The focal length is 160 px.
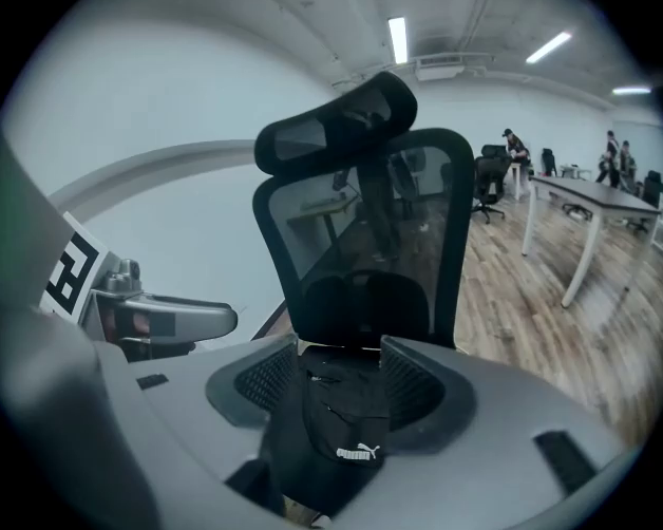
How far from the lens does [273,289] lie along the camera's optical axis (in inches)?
52.23

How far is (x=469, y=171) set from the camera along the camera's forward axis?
0.20m

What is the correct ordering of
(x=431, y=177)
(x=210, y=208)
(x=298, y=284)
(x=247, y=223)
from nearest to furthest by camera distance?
(x=431, y=177) < (x=298, y=284) < (x=210, y=208) < (x=247, y=223)

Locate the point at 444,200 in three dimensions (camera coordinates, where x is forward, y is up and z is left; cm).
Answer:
(23.8, 11.8, -20.6)

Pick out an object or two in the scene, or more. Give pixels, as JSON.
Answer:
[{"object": "bag", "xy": [345, 427]}]

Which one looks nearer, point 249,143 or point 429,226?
point 429,226

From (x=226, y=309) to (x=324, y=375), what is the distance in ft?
1.28

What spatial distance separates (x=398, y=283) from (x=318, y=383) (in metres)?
0.34

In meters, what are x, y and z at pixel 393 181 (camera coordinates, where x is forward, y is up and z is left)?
(0.268, 0.160, -0.117)

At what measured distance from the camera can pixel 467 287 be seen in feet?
3.22

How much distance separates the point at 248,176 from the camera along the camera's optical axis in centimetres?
110.1

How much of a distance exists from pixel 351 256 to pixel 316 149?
0.804 feet

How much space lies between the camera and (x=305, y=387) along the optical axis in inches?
14.67

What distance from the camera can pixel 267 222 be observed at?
0.41 m

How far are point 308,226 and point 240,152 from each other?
4.036 feet

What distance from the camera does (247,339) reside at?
42.19 inches

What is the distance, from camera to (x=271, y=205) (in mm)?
394
